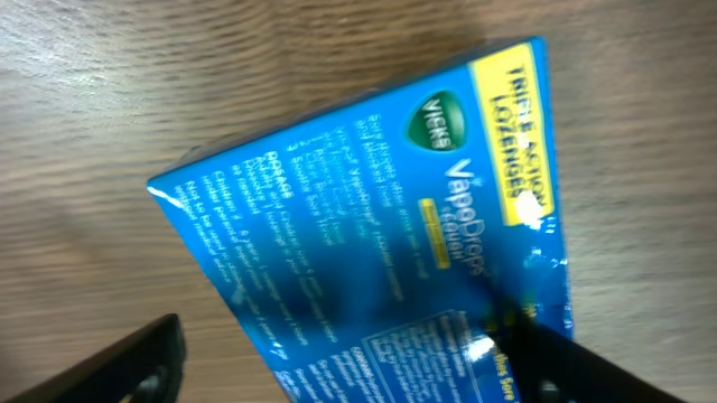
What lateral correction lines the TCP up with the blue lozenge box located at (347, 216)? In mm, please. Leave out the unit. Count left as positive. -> 1
